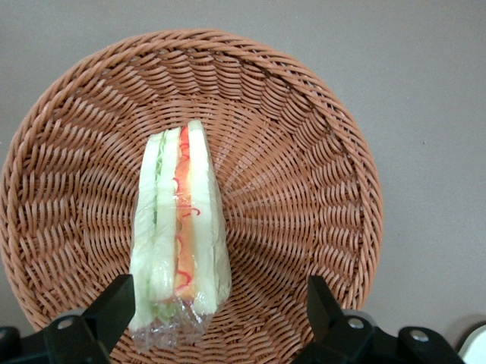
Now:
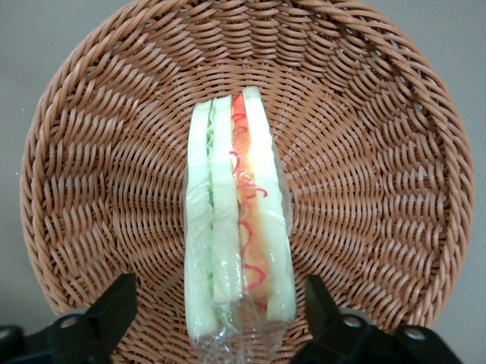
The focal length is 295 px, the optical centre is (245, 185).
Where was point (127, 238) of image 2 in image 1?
[97, 253]
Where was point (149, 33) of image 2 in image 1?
[106, 79]
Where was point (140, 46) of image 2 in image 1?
[99, 89]
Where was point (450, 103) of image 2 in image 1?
[357, 131]
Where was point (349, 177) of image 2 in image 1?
[287, 192]
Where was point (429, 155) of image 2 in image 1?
[346, 172]
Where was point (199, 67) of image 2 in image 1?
[154, 103]
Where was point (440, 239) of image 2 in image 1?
[359, 243]
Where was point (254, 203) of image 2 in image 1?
[188, 220]
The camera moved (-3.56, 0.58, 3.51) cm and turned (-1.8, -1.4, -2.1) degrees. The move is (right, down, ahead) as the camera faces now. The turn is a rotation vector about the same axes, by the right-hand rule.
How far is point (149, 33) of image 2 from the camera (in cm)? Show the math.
Same point in image 1: (106, 79)
Lens distortion: small
Without the rotation = (106, 79) rotated by (1.8, 1.4, 2.1) degrees = (117, 65)
Parallax in x = 117 - 149 = -32 px
Pixels from centre = 117 - 245 = -128 px
Depth = (focal length * move right - pixels from centre * move ahead) / parallax = (295 * (-3.56) - (-128) * 3.51) / (-32) = (-1050.2 - (-449.28)) / (-32) = -600.92 / (-32) = 18.8 cm
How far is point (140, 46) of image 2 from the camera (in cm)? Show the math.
Same point in image 1: (99, 89)
Lens distortion: small
Without the rotation = (99, 89) rotated by (1.8, 1.4, 2.1) degrees = (110, 75)
Parallax in x = 110 - 140 = -30 px
Pixels from centre = 110 - 245 = -135 px
Depth = (focal length * move right - pixels from centre * move ahead) / parallax = (295 * (-3.56) - (-135) * 3.51) / (-30) = (-1050.2 - (-473.85)) / (-30) = -576.35 / (-30) = 19.2 cm
